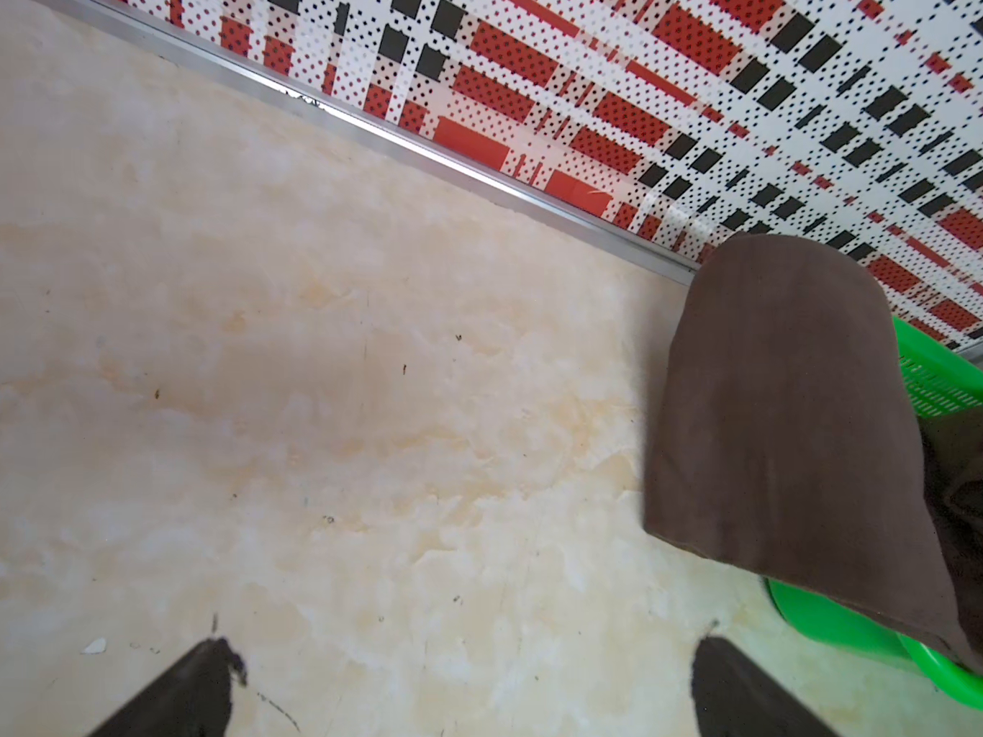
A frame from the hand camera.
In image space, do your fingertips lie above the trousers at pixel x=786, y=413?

No.

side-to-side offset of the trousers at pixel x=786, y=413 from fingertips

Right 212 mm.

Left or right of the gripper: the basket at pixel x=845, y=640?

Right.

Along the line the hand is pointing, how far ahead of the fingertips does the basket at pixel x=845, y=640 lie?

153 mm.

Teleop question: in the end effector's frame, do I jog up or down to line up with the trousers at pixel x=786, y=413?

Down.

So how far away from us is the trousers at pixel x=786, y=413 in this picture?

314 mm.

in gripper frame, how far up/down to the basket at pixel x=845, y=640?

Down 194 mm.

